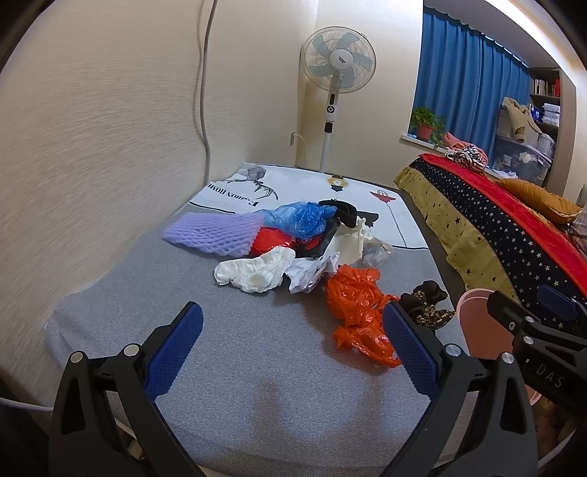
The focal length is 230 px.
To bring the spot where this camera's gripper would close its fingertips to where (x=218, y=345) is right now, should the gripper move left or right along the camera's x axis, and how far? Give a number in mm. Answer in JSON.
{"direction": "left", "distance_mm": 73}

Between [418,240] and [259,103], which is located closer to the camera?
[418,240]

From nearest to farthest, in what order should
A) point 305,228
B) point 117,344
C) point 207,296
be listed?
point 117,344 < point 207,296 < point 305,228

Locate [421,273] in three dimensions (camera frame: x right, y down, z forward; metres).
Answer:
(0.206, 0.053, 0.321)

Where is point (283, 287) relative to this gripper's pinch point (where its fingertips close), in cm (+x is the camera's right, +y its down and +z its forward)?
(-1.3, 2.4, 14.5)

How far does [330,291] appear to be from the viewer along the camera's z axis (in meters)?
0.222

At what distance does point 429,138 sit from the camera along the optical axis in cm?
156.7

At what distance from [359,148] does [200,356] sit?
5.411 feet

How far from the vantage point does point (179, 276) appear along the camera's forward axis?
0.260m

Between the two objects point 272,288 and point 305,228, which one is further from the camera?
point 305,228

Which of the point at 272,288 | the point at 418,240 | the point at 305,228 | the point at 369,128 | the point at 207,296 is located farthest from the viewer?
the point at 369,128

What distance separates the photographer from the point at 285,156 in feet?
4.144

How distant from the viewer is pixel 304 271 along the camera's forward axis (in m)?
0.261

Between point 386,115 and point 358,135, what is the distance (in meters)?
0.271

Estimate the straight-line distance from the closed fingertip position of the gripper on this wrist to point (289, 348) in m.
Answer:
0.103

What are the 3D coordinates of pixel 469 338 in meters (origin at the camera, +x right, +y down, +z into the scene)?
(0.364, 0.205, 0.329)

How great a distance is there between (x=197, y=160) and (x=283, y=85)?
70.0cm

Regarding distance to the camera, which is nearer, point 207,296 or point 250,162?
point 207,296

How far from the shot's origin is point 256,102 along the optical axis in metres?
0.621

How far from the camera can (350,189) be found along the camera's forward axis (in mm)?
598

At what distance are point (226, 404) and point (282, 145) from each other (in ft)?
3.890

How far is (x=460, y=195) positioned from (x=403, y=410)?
721mm

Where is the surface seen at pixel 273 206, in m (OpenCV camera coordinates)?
(-0.041, -0.070, 0.469)

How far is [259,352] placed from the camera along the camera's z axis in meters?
0.196

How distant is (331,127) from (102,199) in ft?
4.503

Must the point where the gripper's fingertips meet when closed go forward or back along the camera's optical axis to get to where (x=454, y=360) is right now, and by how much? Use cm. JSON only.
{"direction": "back", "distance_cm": 7.7}

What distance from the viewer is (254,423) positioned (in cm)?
13.4
